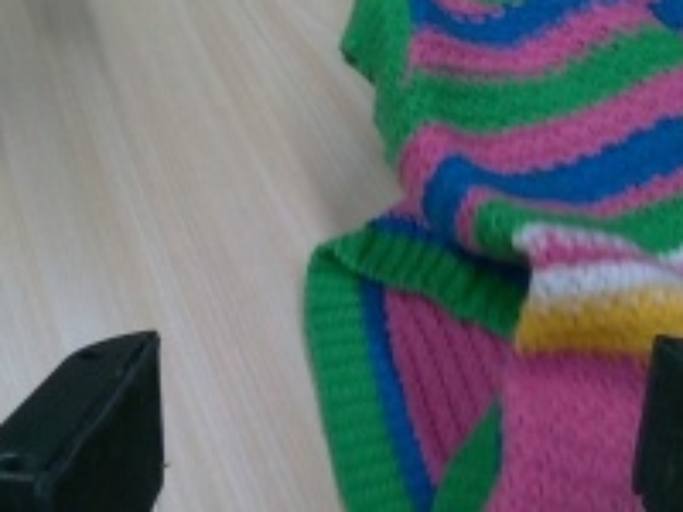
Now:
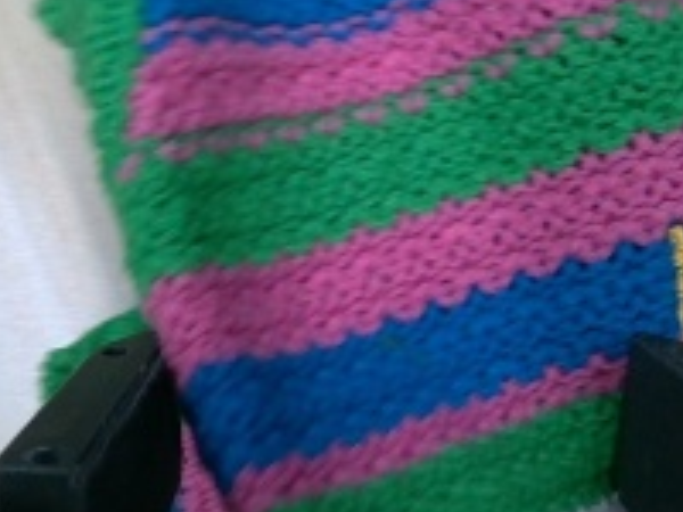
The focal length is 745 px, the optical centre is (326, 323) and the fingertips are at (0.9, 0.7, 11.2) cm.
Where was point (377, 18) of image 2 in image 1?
[514, 43]
